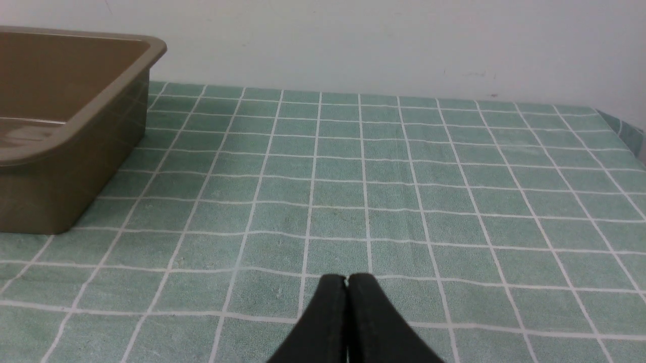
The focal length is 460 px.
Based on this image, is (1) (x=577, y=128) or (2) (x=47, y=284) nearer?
(2) (x=47, y=284)

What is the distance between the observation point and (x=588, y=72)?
0.561 metres

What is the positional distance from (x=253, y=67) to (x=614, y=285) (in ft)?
1.457

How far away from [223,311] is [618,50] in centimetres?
53.4

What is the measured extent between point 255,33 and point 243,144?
6.14 inches

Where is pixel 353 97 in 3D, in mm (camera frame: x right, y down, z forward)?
(26, -117, 575)

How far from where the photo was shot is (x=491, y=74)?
22.27 inches

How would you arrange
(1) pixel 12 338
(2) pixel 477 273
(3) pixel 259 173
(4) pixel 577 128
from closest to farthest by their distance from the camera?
(1) pixel 12 338, (2) pixel 477 273, (3) pixel 259 173, (4) pixel 577 128

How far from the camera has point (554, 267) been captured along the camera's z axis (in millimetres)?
347

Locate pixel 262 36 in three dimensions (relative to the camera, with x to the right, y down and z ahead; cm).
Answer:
(-8.3, -18.3, 54.5)

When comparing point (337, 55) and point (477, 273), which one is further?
point (337, 55)

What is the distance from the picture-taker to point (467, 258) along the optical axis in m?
0.351

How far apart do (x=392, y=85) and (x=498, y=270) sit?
0.308 m

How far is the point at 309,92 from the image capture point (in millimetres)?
581

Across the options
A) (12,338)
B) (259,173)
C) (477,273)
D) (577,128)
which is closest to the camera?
(12,338)

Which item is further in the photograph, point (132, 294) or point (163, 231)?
point (163, 231)

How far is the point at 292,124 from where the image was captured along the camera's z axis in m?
0.513

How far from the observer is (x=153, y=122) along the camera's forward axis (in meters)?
0.502

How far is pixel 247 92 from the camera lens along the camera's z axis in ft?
1.884

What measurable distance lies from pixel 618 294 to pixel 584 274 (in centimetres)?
2.5

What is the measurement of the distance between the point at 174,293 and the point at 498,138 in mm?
367

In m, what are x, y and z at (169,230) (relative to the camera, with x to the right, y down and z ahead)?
(-0.129, 0.032, 0.364)

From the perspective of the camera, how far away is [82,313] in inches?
11.67
